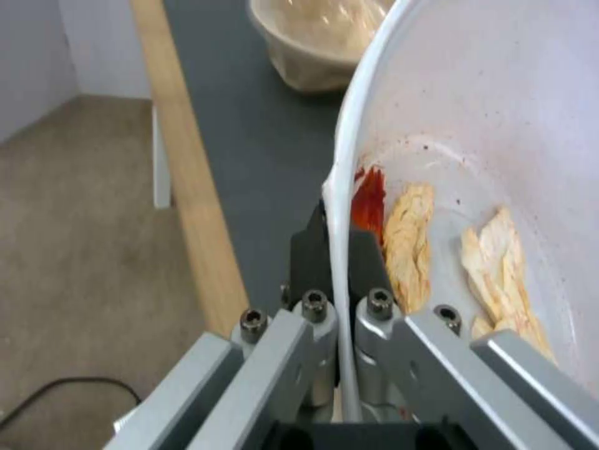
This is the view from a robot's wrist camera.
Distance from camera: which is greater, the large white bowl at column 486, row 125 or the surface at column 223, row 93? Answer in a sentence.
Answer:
Given the large white bowl at column 486, row 125 and the surface at column 223, row 93, the farther one from the lens is the surface at column 223, row 93.
